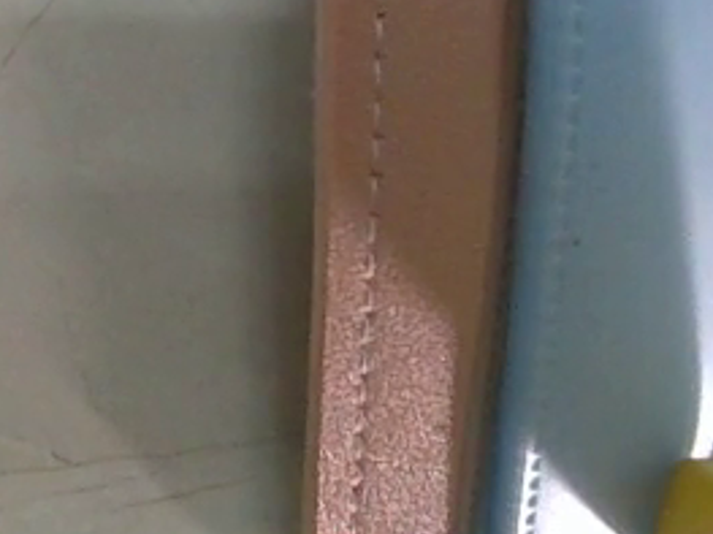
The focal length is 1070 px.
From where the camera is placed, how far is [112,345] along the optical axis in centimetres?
8.7

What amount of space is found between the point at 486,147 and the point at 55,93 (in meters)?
0.032

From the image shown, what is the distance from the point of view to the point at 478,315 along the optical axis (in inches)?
3.51

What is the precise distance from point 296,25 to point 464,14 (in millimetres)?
12

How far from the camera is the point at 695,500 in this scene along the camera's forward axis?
96 mm

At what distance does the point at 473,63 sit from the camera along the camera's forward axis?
7.9 cm

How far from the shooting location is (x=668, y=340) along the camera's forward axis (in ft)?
0.312

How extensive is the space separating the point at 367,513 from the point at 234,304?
0.86 inches

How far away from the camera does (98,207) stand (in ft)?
0.263

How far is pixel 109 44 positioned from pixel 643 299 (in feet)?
0.155

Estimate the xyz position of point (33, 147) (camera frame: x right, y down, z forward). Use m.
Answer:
(-0.024, -0.009, 0.076)

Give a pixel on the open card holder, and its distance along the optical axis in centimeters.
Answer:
(418, 6), 7.6 centimeters

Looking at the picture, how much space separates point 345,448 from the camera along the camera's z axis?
0.301 feet

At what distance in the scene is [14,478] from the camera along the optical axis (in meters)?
0.091

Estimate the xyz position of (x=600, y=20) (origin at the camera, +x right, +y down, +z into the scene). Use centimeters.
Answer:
(1.7, -1.8, 7.9)
